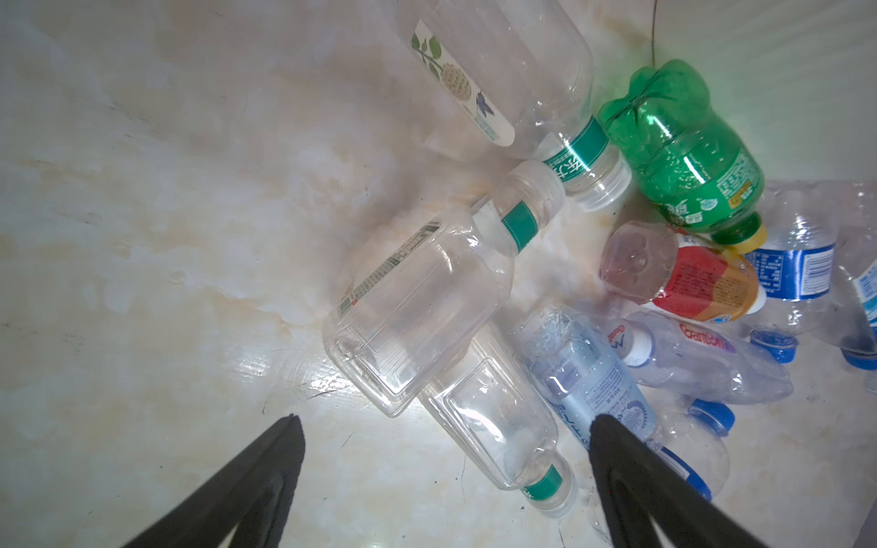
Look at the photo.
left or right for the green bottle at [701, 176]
Right.

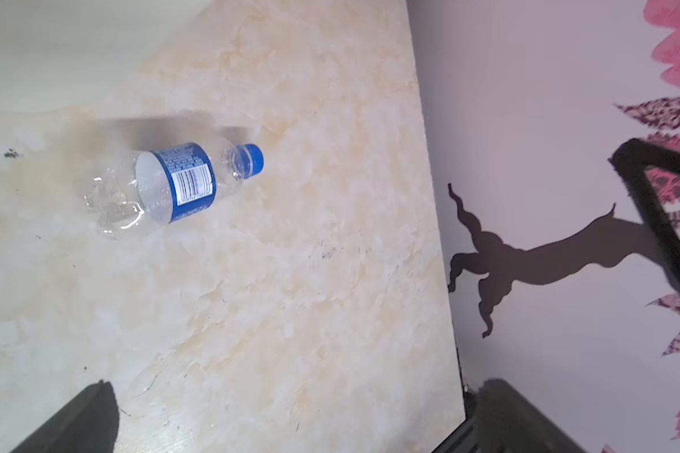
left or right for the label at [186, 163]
Left.

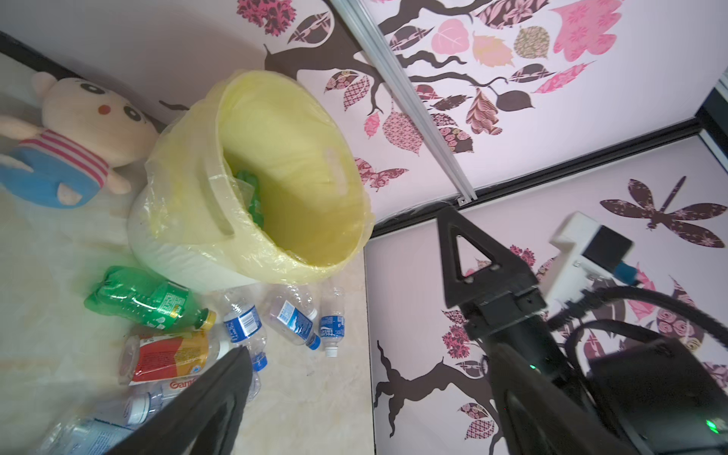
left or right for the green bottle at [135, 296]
Left.

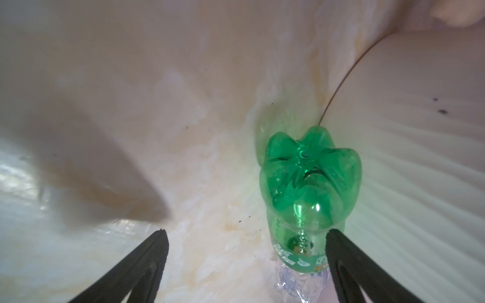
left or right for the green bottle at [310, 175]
Right.

